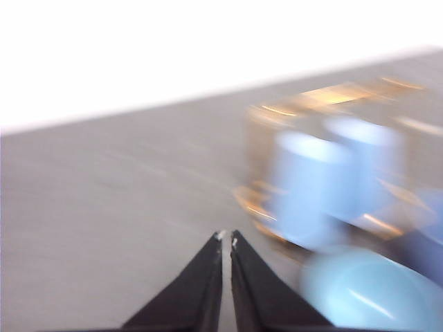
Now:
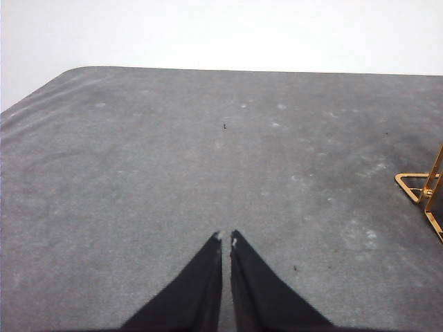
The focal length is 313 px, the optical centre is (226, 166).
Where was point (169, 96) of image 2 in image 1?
[48, 162]
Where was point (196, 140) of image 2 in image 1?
[85, 208]
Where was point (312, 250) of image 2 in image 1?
hidden
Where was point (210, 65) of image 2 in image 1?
[80, 113]
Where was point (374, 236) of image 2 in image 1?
hidden
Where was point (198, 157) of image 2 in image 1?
[90, 227]
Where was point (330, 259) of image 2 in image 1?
hidden
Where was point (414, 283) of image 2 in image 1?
hidden
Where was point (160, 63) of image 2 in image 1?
[28, 122]
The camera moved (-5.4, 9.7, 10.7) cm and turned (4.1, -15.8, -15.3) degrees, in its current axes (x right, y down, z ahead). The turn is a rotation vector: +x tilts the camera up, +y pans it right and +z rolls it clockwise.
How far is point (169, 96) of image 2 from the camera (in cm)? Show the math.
In image 1: (48, 162)
Lens distortion: small
With the camera's turn undone = (48, 162) rotated by (-4.1, 15.8, 15.3) degrees = (152, 152)
Parallax in y = 152 - 96 = 56 px
Pixels from centre = 152 - 166 = -14 px
Depth = (focal length * move down - pixels from centre * move ahead) / parallax = (313 * 9.7 - (-14) * 10.7) / 56 = (3036.1 - (-149.8)) / 56 = 3185.9 / 56 = 56.9 cm
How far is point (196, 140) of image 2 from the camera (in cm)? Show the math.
In image 1: (85, 208)
Lens distortion: small
With the camera's turn undone = (85, 208) rotated by (-4.1, 15.8, 15.3) degrees = (170, 201)
Parallax in y = 201 - 140 = 61 px
Pixels from centre = 201 - 166 = 35 px
Depth = (focal length * move down - pixels from centre * move ahead) / parallax = (313 * 9.7 - 35 * 10.7) / 61 = (3036.1 - 374.5) / 61 = 2661.6 / 61 = 43.6 cm
